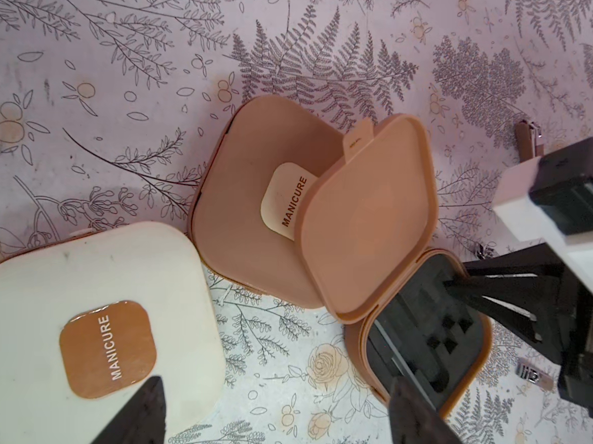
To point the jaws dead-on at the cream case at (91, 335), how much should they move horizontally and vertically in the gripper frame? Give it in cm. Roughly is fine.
Left 9cm, down 4cm

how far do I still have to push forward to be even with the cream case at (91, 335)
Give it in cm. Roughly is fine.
~5cm

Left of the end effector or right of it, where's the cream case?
Left

